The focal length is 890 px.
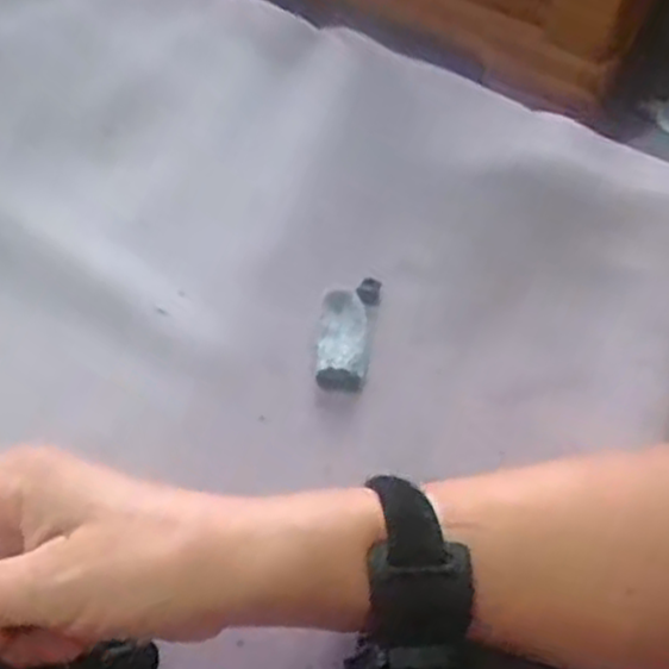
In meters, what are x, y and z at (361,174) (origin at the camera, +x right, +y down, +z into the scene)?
(0.015, -0.091, 0.524)

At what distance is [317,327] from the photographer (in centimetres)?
45.9

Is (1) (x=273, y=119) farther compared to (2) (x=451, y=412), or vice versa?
(1) (x=273, y=119)

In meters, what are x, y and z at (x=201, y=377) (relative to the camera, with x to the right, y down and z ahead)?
(-0.065, 0.022, 0.436)

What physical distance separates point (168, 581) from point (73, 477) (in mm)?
47

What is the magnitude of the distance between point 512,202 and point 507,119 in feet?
0.251

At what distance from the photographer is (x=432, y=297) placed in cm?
47.4

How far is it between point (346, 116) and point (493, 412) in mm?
214

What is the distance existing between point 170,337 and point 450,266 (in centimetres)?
15.5

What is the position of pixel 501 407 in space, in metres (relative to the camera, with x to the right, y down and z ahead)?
(0.085, 0.038, 0.449)

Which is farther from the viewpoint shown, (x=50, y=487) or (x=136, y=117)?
(x=136, y=117)

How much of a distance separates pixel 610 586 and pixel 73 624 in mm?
190

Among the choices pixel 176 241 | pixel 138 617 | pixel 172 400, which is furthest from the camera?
pixel 176 241

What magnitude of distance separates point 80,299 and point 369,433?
162mm

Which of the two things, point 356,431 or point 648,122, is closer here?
point 356,431

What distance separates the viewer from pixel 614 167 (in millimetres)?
532

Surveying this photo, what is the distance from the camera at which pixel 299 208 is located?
0.512m

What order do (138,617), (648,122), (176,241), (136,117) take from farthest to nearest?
(648,122) → (136,117) → (176,241) → (138,617)

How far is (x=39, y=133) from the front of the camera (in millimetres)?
529

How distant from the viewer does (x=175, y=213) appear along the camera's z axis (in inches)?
19.87

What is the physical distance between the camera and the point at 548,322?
0.474m

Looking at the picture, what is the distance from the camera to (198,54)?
1.910 feet

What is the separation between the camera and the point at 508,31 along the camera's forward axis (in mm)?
1297
